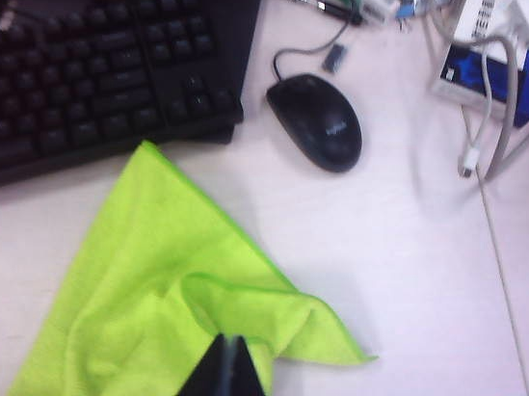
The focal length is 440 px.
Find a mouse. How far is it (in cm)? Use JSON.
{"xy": [315, 120], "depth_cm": 38.4}
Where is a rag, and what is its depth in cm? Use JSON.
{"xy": [178, 289], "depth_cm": 30.5}
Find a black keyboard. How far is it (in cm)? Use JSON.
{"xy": [81, 69], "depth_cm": 36.7}
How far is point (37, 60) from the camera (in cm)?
36.5
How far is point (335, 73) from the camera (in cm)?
45.1
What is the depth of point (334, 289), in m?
0.350
